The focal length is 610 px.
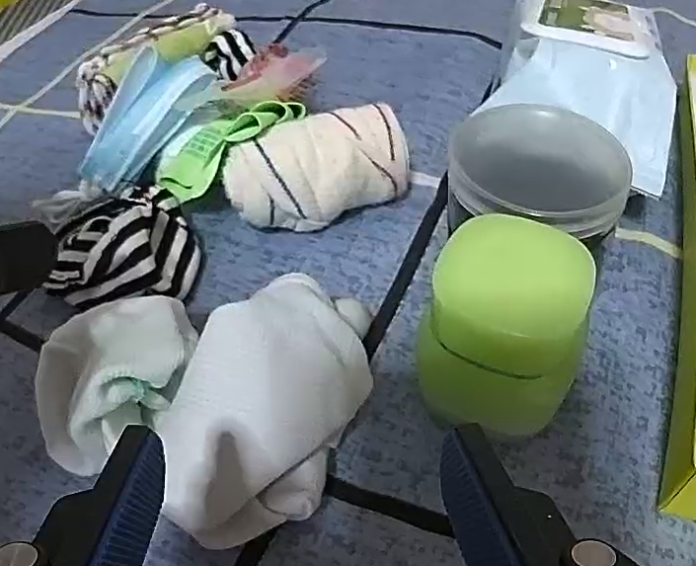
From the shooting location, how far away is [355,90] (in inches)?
14.07

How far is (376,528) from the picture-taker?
181mm

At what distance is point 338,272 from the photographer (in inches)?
10.15

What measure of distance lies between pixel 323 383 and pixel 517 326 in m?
0.059

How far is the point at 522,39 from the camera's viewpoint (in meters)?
0.269

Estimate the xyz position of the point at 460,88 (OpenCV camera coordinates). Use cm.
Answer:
(6.8, -11.6, 34.7)

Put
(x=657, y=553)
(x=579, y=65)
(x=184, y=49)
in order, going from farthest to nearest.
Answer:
(x=184, y=49)
(x=579, y=65)
(x=657, y=553)

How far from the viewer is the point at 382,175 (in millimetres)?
261

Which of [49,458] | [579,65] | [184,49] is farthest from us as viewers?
[184,49]

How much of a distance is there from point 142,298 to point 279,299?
0.175ft

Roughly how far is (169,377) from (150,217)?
3.37 inches

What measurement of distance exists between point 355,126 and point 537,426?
145 millimetres

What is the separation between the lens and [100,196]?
29.3cm

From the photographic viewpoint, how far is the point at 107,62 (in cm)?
32.4

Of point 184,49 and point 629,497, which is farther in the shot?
point 184,49

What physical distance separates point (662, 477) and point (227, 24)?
352mm

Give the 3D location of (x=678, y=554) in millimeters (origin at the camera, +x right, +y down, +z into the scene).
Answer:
(108, 87, 161)

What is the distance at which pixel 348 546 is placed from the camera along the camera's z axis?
177 mm

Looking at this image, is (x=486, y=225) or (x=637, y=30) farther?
(x=637, y=30)

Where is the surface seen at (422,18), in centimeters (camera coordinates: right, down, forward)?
(5.8, -19.8, 42.5)

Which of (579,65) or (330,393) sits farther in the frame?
(579,65)

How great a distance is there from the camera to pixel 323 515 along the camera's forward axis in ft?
0.607

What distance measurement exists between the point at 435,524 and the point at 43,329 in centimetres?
18.4
